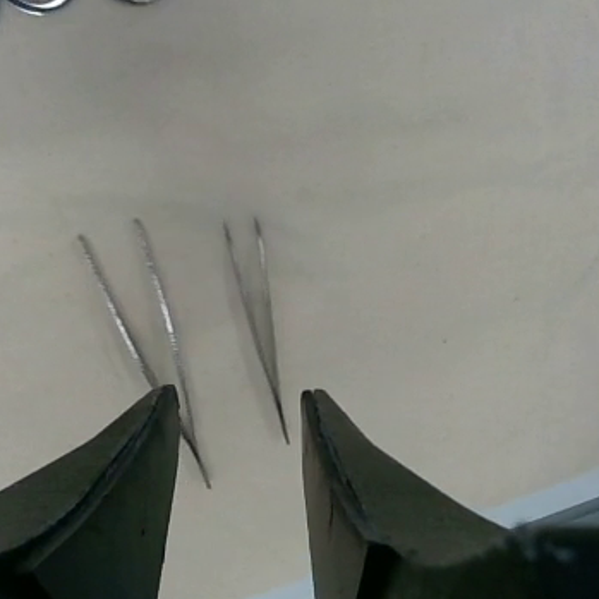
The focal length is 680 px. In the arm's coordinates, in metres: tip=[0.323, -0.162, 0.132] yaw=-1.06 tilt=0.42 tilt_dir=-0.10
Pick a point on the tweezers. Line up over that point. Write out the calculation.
Tweezers: pixel (172, 326)
Spot straight below the gripper: (177, 211)
Offset right in the picture ~ -0.005 m
Offset up in the picture ~ -0.049 m
Picture right, in the arm's axes = (cos(yaw), sin(yaw)) = (cos(-1.06), sin(-1.06)) = (0.489, -0.872)
Picture up, in the arm's axes = (-sin(yaw), cos(yaw)) = (0.872, 0.489)
Move = offset right * picture right + offset up * picture up = -0.005 * (0.489, -0.872) + (-0.049) * (0.872, 0.489) = (-0.045, -0.020) m
New position = tip + move = (0.323, -0.162) + (-0.045, -0.020) = (0.278, -0.182) m
Distance to move = sqrt((-0.045)**2 + (-0.020)**2) = 0.049 m
Already lined up (within 0.02 m)? 0.049 >= 0.02, so no
